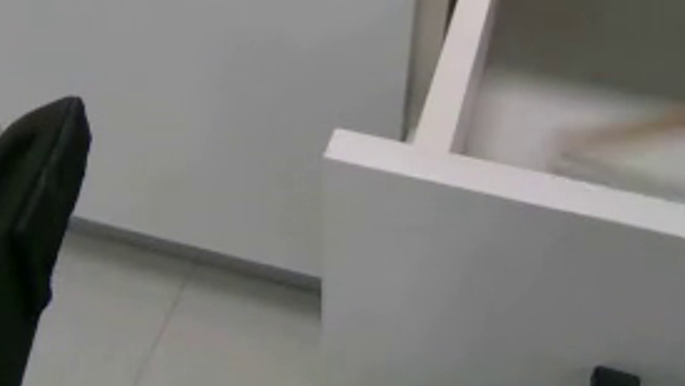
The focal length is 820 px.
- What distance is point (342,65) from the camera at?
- 22.9 in
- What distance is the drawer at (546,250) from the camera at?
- 13.4 in
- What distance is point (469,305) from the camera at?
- 14.9 in
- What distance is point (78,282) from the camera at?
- 34.4 in
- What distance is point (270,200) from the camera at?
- 27.7 in
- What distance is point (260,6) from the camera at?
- 22.2 in
